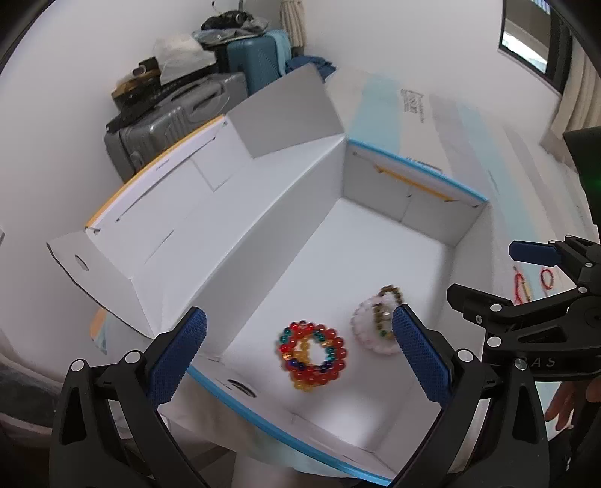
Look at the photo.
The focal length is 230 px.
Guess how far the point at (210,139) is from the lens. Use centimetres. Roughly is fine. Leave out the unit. 38
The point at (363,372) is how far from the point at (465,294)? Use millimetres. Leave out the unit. 169
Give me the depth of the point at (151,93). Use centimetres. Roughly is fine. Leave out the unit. 41
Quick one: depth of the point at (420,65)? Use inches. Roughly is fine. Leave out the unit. 28
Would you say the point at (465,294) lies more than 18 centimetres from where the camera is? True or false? False.
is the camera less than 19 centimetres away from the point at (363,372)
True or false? False.
